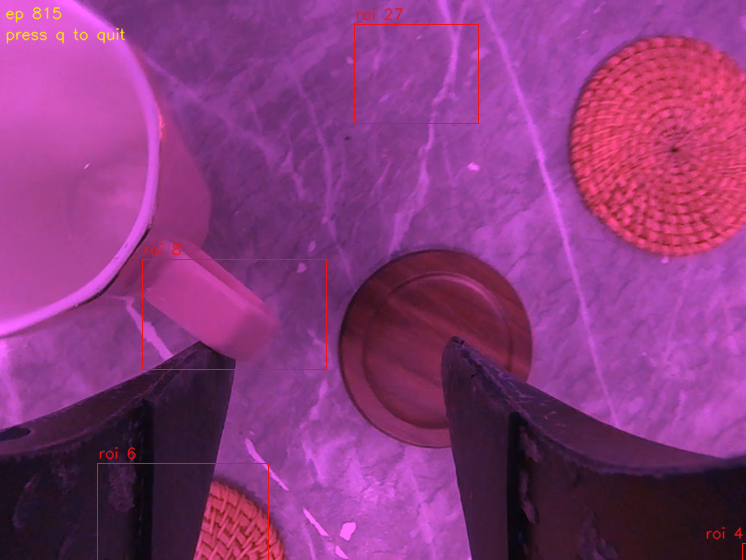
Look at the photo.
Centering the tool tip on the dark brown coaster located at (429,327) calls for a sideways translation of 3.9 centimeters to the right.
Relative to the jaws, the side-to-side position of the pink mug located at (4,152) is 10.3 centimeters to the left.
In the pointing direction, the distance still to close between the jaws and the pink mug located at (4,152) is 4.6 centimeters.
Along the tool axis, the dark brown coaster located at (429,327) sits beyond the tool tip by 4.8 centimeters.
